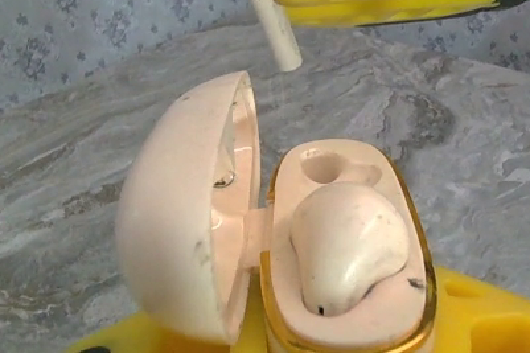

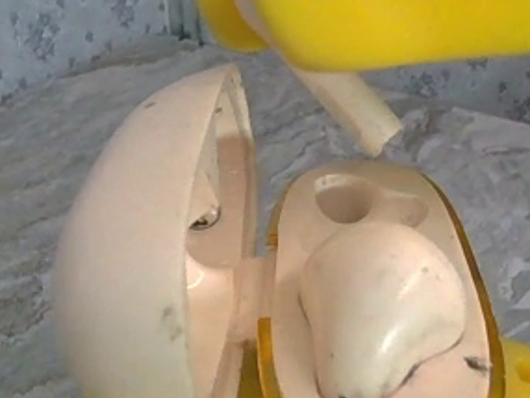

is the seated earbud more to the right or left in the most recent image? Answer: Right
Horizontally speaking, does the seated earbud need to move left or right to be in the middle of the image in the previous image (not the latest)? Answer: Left
